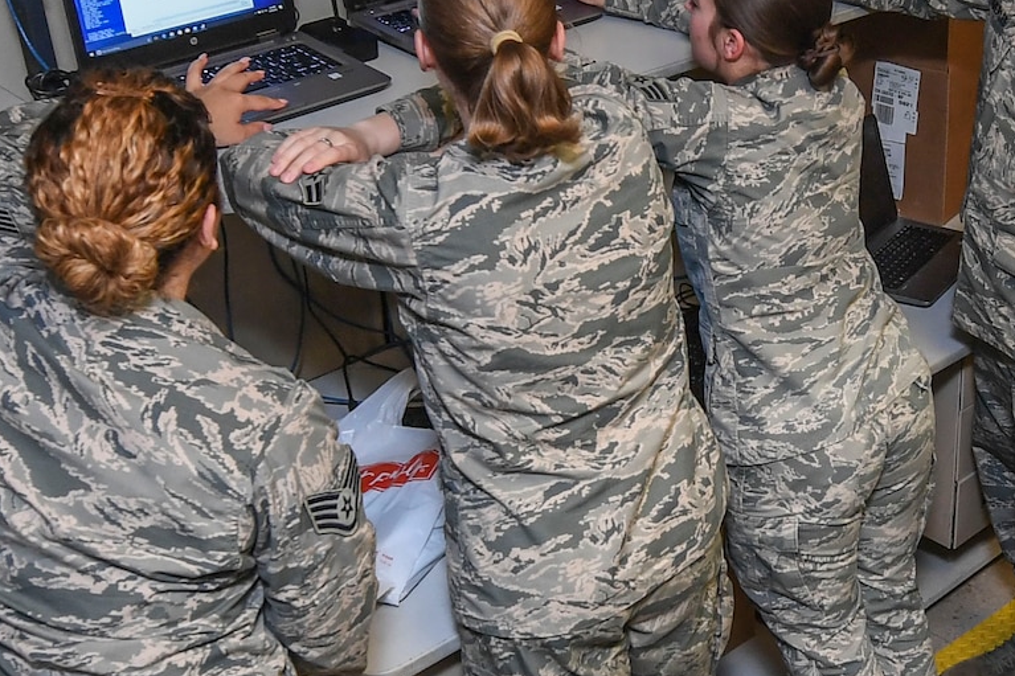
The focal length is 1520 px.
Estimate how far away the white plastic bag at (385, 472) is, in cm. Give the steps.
Opposite edges: (377, 389), (422, 578)
Physical size: about 29.9 cm
Size in the image = sqrt((422 - 377)^2 + (578 - 389)^2) = 194 px
Distance from the camera = focal length * physical size / size in the image = 1520 * 29.9 / 194 = 234.3 cm
